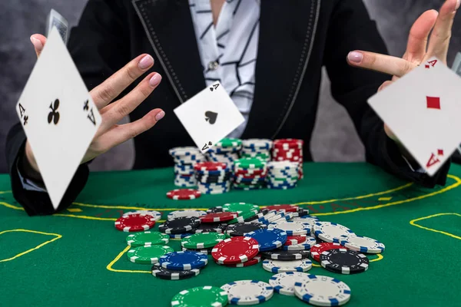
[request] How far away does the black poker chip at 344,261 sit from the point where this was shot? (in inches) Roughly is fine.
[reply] Looking through the camera, the black poker chip at 344,261 is about 21 inches away.
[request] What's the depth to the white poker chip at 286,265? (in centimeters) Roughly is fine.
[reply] The estimated depth of the white poker chip at 286,265 from the camera is 53 centimeters.
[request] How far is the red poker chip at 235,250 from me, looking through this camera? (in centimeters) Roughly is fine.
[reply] The depth of the red poker chip at 235,250 is 54 centimeters.
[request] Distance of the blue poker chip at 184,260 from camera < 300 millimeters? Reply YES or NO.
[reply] NO
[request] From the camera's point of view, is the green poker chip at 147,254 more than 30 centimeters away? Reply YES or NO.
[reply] YES
